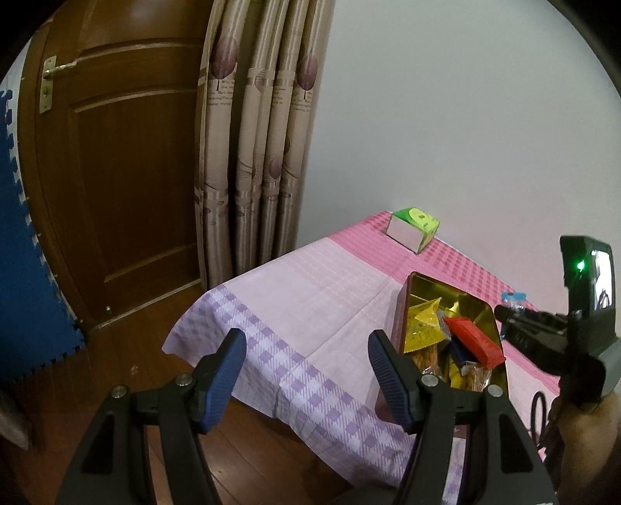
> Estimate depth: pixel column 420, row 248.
50.6 cm, roughly.
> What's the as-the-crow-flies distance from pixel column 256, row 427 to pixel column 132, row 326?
I'd say 62.6 cm.
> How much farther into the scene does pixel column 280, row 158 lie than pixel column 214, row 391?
by 70.5 cm
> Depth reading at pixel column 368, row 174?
About 70.1 cm.
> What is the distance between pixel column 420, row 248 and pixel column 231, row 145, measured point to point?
I'd say 62.5 cm.
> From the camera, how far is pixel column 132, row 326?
It's roughly 76.0 cm from the lens.
